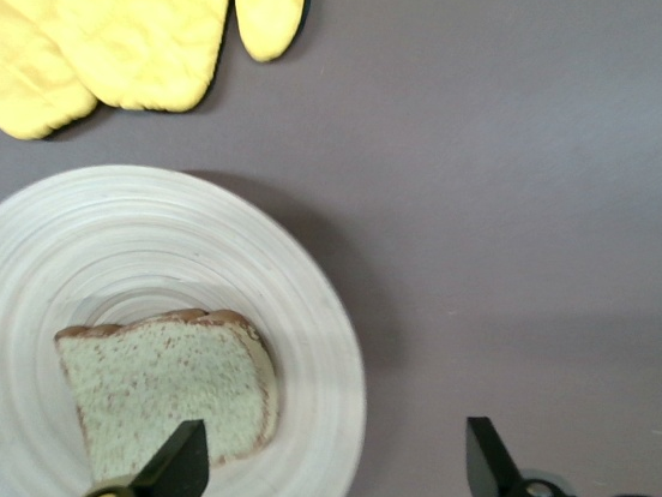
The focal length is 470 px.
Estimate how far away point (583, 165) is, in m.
0.299
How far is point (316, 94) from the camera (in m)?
0.305
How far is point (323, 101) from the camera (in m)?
0.305
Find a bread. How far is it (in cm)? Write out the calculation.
Location: (155, 372)
Edge pixels: (77, 406), (275, 376)
Span in pixels = sqrt((275 - 77)^2 + (406 - 376)^2) = 200 px
Real span: about 13.5 cm
Depth = focal length * real span / span in pixels = 470 * 13.5 / 200 = 31.7 cm
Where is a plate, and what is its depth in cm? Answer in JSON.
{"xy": [98, 245], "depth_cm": 29.8}
